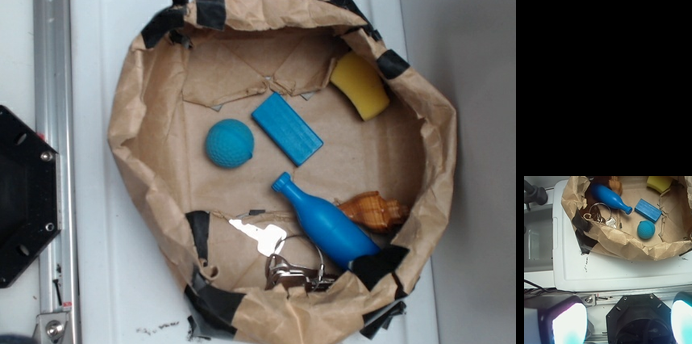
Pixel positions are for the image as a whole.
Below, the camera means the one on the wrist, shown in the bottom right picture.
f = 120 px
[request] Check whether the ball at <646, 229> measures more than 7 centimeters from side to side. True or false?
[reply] False
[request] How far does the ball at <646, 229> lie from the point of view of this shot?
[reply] 25.0 centimeters
